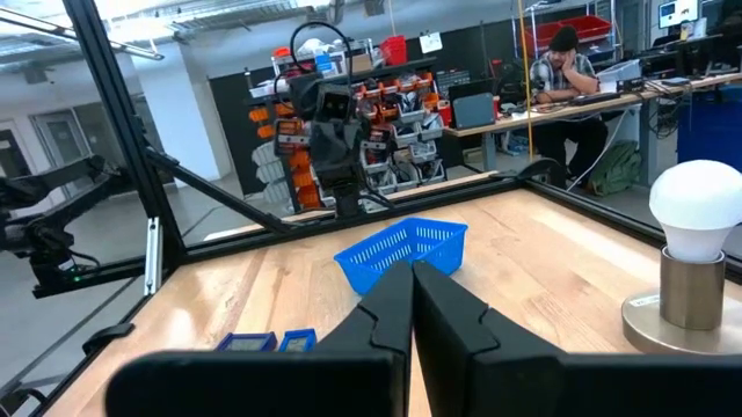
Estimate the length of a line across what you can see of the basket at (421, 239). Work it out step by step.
Physical size ~ 16.3 cm
Edges: (341, 266), (464, 237)
Size in pixels = sqrt((464 - 341)**2 + (266 - 237)**2) = 126 px
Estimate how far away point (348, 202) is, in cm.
75.4
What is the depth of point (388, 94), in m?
2.120
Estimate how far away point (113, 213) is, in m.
3.716
